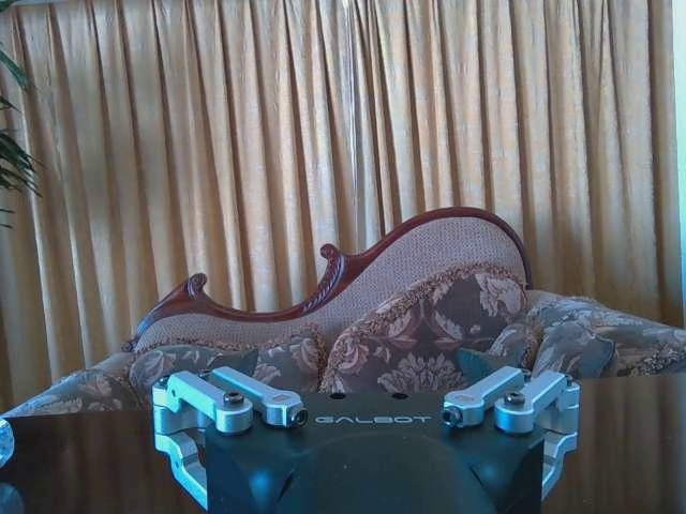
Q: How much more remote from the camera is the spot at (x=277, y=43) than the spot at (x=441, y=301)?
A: approximately 0.75 m
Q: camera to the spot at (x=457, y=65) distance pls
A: approximately 2.21 m
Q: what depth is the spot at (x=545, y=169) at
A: approximately 2.22 m
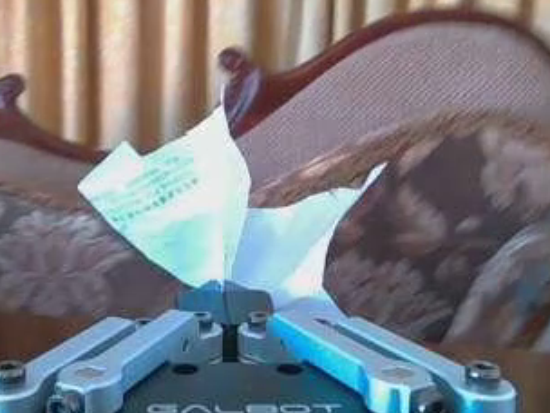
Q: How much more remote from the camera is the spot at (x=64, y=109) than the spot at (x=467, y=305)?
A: approximately 0.85 m
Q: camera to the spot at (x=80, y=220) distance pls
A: approximately 1.52 m
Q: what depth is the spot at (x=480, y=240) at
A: approximately 1.44 m
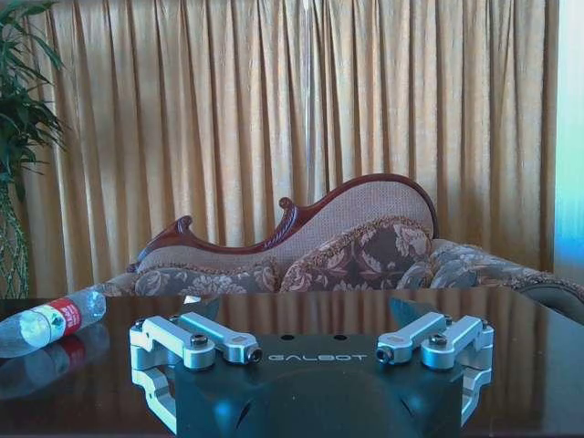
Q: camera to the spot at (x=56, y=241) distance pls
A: approximately 2.55 m
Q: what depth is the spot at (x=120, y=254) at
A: approximately 2.58 m
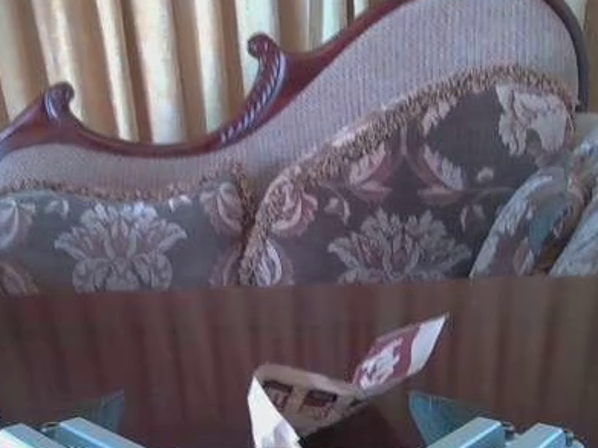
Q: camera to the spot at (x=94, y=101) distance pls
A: approximately 2.14 m
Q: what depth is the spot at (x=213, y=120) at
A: approximately 2.16 m
